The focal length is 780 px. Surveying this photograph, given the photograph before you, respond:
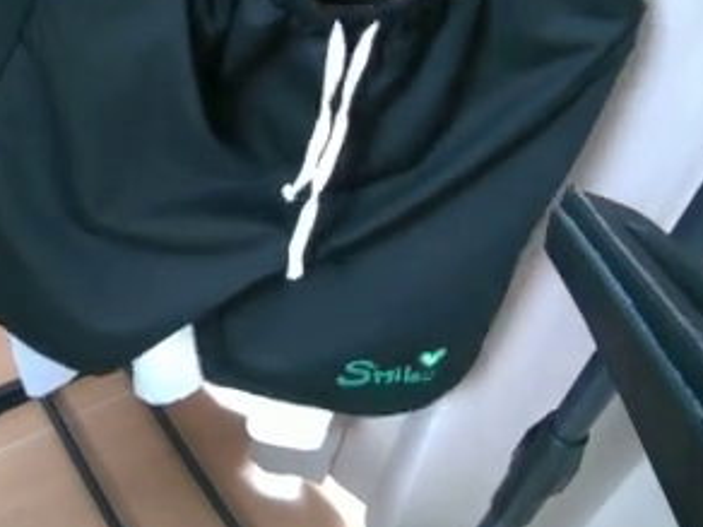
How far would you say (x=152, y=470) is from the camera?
126.4 centimetres

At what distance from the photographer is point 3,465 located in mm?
1192

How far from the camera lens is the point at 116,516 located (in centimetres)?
119.0

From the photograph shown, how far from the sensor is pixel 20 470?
119.4 centimetres

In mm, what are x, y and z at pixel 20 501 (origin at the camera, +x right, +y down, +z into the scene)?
(-524, 382, 1162)

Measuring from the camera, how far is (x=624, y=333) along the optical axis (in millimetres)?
143

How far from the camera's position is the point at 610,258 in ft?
0.493

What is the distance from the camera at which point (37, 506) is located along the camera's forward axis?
116.4 centimetres

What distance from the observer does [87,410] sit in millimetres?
1307

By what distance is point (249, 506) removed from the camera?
49.91 inches
